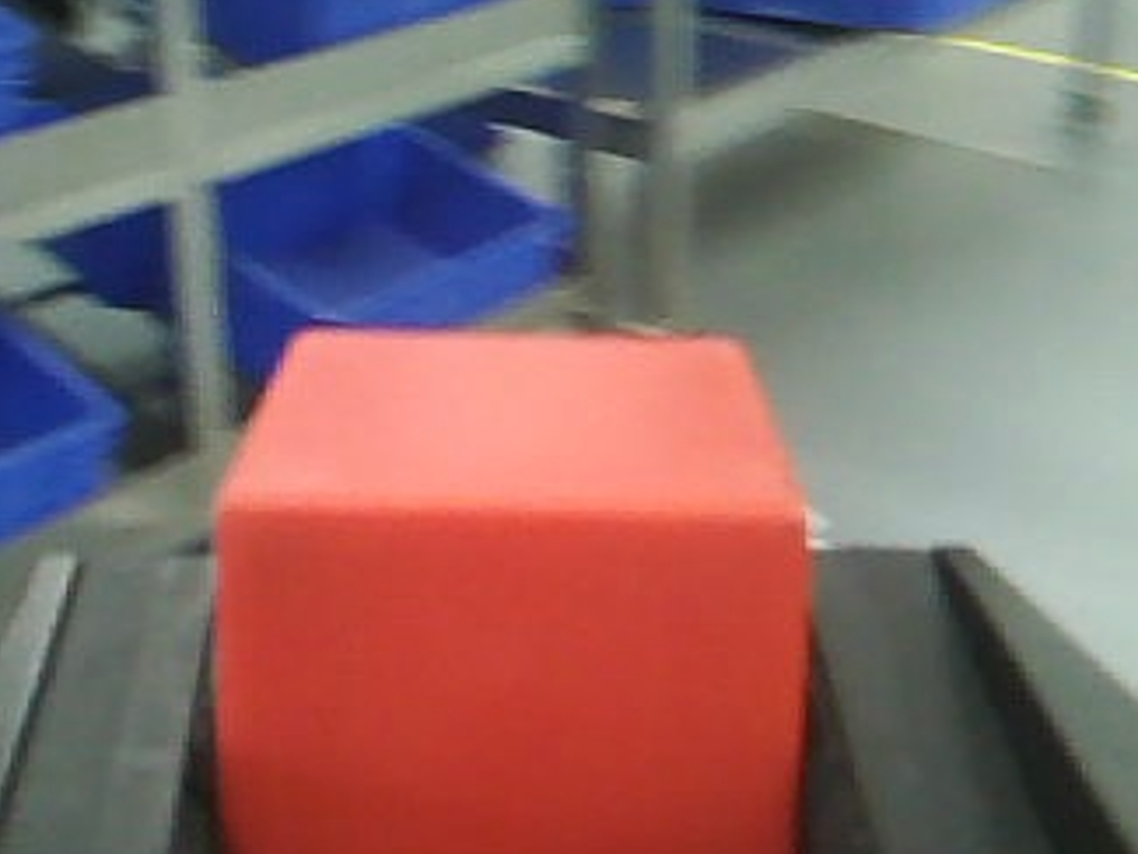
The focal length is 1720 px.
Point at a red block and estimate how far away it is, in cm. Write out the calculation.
Position in the image: (516, 554)
Edges: (219, 676), (803, 690)
Span in the image = sqrt((803 - 219)^2 + (690 - 676)^2) = 584 px
Physical span ≈ 3.2 cm
Depth = focal length * physical span / span in the image = 1720 * 3.2 / 584 = 9.4 cm
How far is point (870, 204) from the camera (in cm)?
299.1
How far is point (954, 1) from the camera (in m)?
2.802
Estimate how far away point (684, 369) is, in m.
0.110
